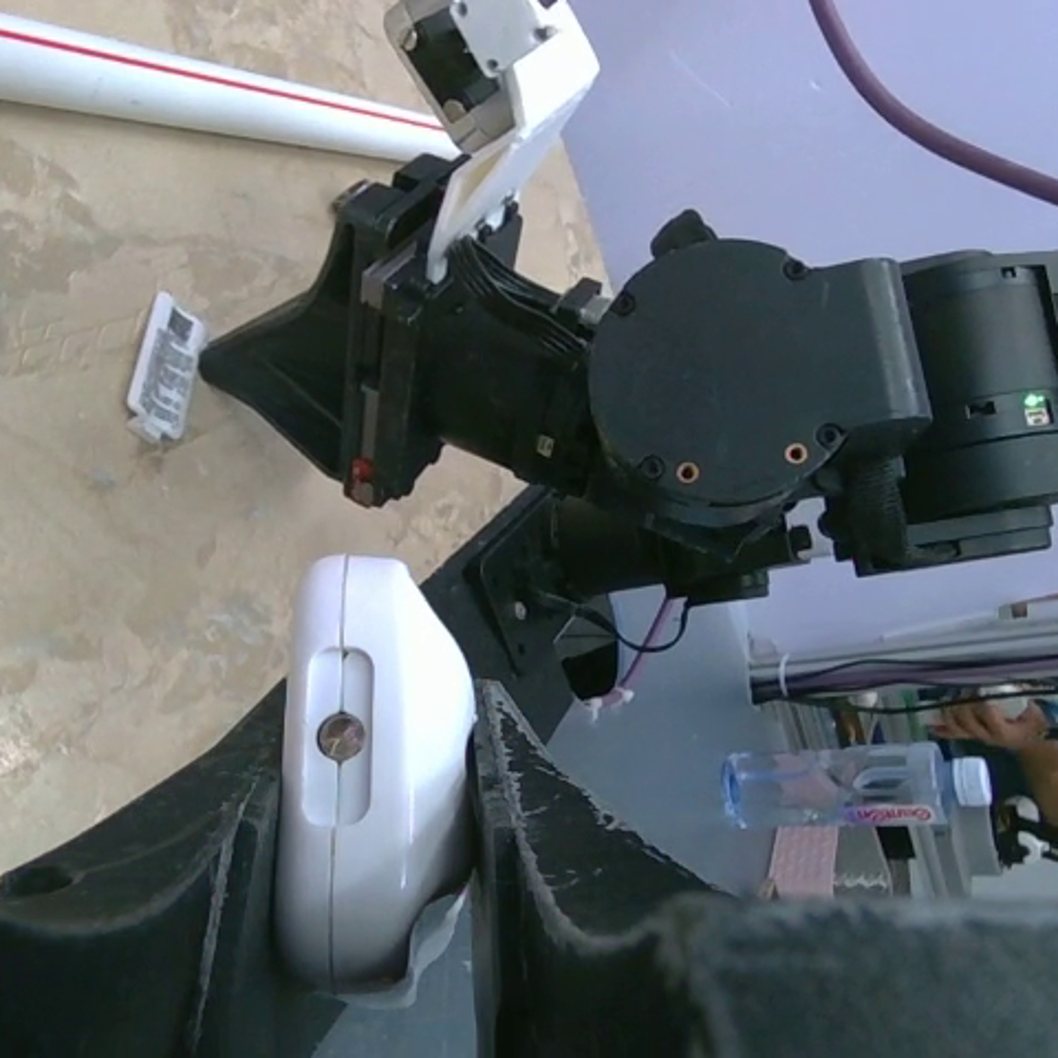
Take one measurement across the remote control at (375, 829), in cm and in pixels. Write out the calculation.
Physical size ~ 5.0 cm
Edges: (365, 999), (393, 561)
Size in the image = sqrt((393 - 365)**2 + (999 - 561)**2) = 439 px
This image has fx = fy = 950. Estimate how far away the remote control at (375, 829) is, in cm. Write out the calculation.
Distance = focal length * physical size / size in the image = 950 * 5.0 / 439 = 10.8 cm
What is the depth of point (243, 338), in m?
0.334
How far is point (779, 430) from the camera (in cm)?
19.3
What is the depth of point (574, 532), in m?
0.544
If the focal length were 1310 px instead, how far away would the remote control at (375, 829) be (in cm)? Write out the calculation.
Distance = focal length * physical size / size in the image = 1310 * 5.0 / 439 = 14.9 cm
